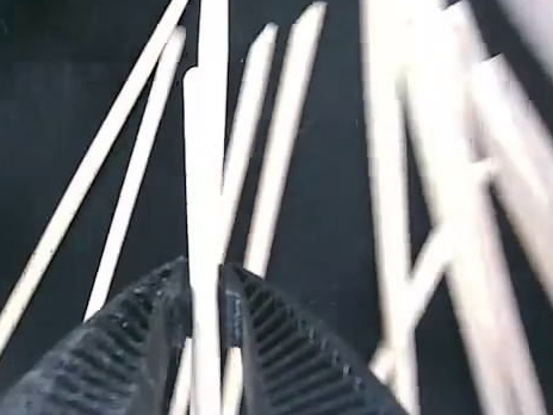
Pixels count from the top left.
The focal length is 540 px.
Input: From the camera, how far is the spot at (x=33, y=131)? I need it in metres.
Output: 0.197
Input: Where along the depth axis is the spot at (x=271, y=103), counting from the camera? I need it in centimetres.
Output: 20.2
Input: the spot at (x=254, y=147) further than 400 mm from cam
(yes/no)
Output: no
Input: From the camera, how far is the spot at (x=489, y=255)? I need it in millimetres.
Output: 213
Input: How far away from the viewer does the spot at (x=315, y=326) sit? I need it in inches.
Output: 4.4
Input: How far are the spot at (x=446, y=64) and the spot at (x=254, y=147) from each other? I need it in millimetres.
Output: 78
